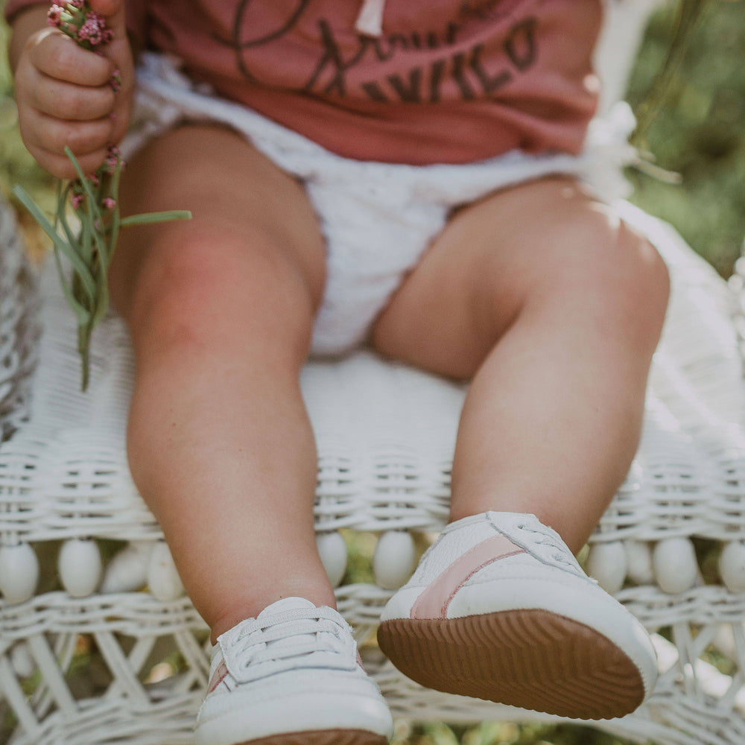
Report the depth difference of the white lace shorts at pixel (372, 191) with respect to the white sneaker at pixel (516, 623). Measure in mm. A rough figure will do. ~194 mm
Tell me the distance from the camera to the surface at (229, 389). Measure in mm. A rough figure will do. ~502 mm
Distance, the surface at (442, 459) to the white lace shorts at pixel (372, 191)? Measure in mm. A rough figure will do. ~161 mm
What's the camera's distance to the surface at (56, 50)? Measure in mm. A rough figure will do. ~487 mm
